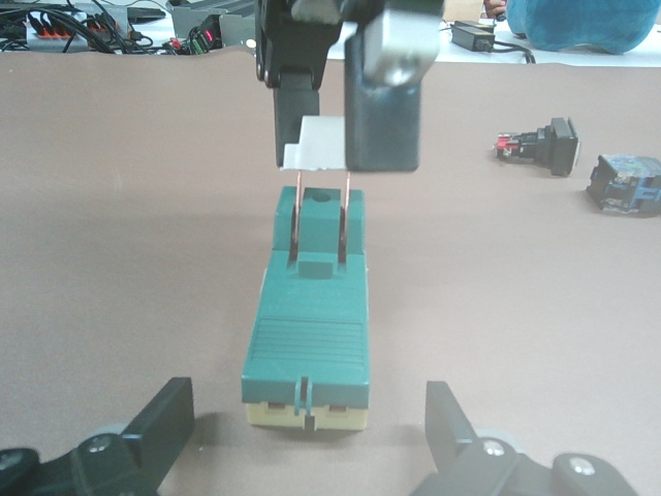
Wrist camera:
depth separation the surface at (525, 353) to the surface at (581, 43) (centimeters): 57.7
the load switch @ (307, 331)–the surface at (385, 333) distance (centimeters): 5.3
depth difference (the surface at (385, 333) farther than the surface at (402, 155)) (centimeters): 6.0
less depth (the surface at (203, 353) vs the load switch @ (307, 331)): load switch @ (307, 331)
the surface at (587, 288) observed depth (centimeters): 21.6
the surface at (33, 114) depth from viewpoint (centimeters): 40.7
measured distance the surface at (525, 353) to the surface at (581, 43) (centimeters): 82.5
